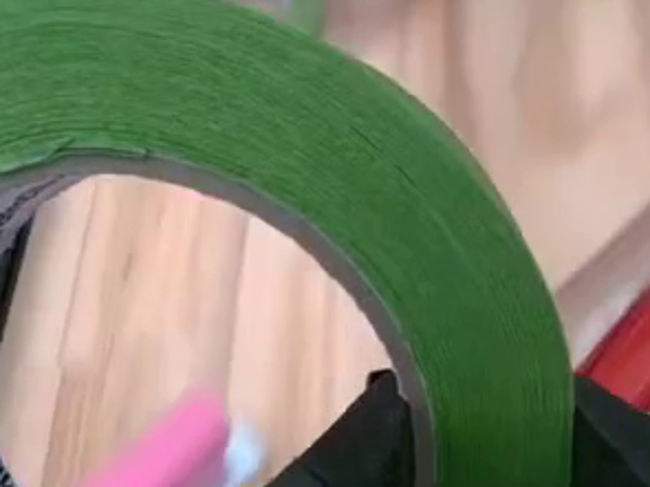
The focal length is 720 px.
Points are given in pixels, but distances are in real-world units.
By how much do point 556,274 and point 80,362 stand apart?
0.896 feet

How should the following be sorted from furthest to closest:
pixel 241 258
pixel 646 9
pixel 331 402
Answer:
pixel 646 9
pixel 241 258
pixel 331 402

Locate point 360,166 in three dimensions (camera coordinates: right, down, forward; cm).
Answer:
(0.4, -0.9, 8.3)

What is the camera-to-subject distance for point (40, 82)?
0.088m

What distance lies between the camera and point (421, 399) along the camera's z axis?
87 millimetres

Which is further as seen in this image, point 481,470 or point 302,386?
point 302,386

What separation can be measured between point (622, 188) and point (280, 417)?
0.245 meters

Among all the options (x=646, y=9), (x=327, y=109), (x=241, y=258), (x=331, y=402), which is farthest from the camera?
(x=646, y=9)

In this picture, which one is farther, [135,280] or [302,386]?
[135,280]

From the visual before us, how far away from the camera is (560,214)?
1.371ft

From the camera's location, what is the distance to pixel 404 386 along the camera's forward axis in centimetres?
8.7

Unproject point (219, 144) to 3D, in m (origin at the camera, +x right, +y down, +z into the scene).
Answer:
(-0.012, -0.011, 0.085)

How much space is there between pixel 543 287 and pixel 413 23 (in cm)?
44.4

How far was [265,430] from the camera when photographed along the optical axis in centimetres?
38.2

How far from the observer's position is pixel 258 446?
14.71 inches

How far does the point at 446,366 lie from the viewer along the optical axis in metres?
0.085

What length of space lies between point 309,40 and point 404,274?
2.9 centimetres

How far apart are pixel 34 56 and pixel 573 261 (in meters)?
0.364

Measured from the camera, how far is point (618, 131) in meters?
0.439

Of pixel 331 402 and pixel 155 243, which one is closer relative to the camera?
pixel 331 402

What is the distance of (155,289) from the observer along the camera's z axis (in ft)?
1.406

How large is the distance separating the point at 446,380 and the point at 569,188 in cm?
37.0

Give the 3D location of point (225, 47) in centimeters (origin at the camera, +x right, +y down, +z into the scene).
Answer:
(-1.1, -2.2, 8.4)
